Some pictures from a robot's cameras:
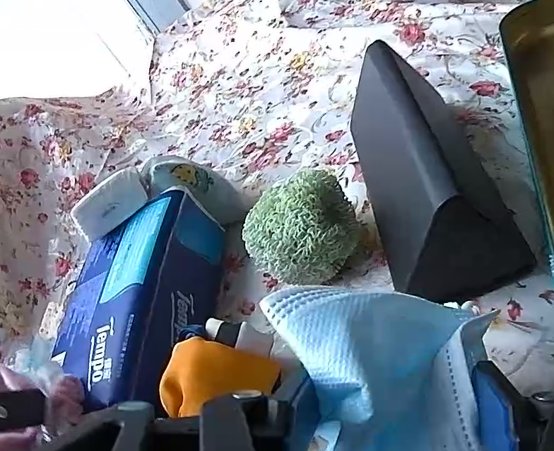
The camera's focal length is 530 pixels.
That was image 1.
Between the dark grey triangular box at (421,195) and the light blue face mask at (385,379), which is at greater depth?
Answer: dark grey triangular box
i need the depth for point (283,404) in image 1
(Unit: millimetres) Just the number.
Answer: 109
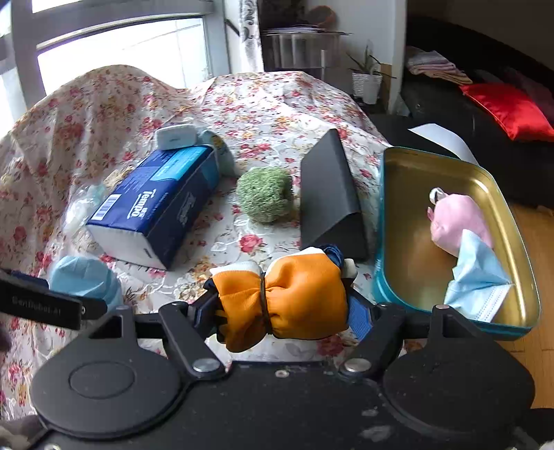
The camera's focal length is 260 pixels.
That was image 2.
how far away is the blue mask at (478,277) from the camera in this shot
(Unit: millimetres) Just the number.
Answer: 175
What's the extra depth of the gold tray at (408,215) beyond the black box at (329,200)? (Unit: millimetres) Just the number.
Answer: 73
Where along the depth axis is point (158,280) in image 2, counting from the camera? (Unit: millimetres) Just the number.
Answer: 223
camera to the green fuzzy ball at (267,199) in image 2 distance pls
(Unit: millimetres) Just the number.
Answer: 239
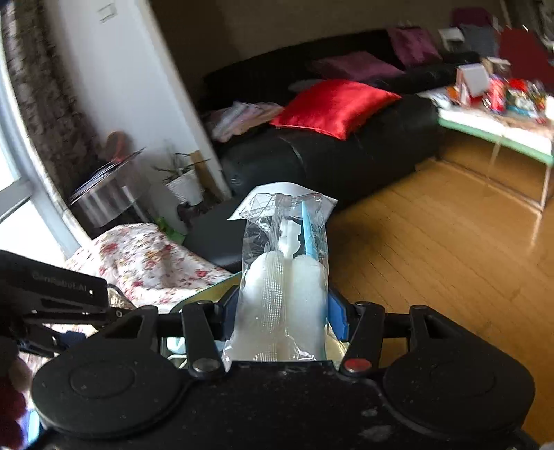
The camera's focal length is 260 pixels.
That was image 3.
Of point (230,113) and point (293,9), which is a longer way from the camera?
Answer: point (293,9)
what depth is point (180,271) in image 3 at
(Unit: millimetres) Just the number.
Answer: 490
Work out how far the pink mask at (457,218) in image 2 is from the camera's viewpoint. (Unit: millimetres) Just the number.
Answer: 220
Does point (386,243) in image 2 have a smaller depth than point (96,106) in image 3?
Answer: yes
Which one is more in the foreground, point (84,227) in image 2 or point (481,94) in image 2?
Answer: point (84,227) in image 2
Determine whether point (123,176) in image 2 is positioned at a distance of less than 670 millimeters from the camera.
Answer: yes
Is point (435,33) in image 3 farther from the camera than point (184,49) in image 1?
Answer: yes
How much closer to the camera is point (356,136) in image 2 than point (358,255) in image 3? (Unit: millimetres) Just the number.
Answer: 414
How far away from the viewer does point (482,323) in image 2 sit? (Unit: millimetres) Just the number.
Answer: 155
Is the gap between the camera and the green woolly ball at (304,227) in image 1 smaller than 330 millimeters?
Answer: yes
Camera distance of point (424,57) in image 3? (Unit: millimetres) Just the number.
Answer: 1794
